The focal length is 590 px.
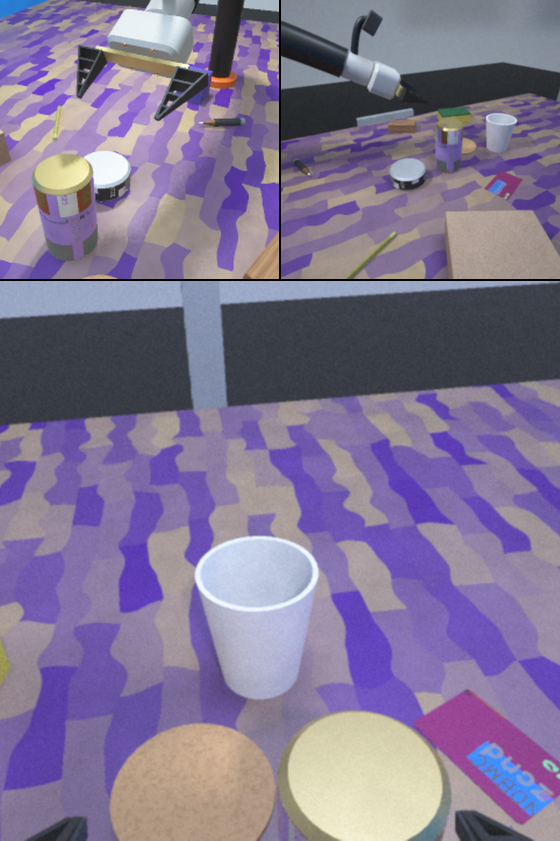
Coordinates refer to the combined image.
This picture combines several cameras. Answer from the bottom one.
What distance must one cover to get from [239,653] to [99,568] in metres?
0.216

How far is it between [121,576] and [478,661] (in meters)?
0.307

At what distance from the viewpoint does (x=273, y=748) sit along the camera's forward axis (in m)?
0.380

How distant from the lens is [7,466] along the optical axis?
0.702 meters

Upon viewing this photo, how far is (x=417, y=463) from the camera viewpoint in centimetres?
69.6

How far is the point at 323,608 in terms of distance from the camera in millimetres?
490

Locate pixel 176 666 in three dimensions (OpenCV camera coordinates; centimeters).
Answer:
(-7.7, 7.8, 43.8)

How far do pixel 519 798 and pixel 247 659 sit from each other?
0.592ft

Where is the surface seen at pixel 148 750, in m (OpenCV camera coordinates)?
(-0.084, 0.120, 0.374)

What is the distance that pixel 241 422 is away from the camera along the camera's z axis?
2.619ft

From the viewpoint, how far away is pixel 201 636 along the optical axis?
18.26 inches

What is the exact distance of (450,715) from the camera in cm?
40.0

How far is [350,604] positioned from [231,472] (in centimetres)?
26.1

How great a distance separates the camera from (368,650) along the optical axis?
1.478 feet

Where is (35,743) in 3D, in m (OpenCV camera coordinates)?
(-0.160, 0.120, 0.383)

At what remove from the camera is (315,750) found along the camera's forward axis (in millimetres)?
235

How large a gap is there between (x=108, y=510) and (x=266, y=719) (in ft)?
1.057
